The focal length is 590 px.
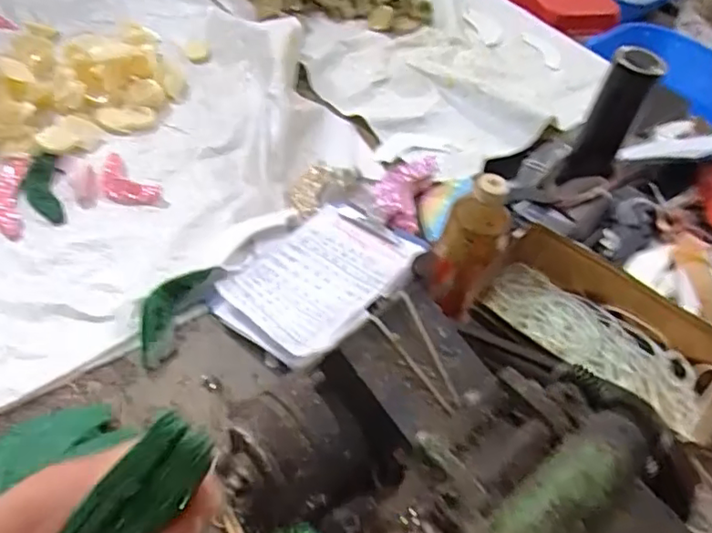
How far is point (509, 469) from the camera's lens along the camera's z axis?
0.345 meters

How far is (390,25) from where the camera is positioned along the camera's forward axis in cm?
111.1

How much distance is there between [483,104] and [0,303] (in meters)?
0.726

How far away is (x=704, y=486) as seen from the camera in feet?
1.925

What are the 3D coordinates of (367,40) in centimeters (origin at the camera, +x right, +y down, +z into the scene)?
(2.3, -43.2, 109.2)

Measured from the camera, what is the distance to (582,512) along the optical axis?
1.009 feet

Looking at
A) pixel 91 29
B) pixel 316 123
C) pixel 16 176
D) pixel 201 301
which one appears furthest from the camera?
pixel 91 29

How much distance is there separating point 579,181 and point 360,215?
334 millimetres

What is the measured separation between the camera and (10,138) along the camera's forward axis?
30.94 inches

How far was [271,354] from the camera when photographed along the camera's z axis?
0.614m

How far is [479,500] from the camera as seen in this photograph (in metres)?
0.325

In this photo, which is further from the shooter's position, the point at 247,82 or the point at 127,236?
the point at 247,82

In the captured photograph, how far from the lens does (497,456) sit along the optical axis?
1.165 ft

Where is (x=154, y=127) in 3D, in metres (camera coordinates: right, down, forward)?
(-0.289, -0.202, 0.848)

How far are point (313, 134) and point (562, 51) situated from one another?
567mm

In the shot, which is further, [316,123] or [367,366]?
[316,123]

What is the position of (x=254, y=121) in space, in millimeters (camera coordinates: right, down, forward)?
(-139, -202, 811)

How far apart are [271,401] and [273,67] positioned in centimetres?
57.1

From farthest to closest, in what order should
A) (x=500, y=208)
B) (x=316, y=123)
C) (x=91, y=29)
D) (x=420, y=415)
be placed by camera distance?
1. (x=91, y=29)
2. (x=316, y=123)
3. (x=500, y=208)
4. (x=420, y=415)

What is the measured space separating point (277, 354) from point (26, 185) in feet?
1.310

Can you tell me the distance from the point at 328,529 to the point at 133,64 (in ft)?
2.266

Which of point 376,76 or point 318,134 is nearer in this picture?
point 318,134

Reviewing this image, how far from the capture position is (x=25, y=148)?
0.772 meters
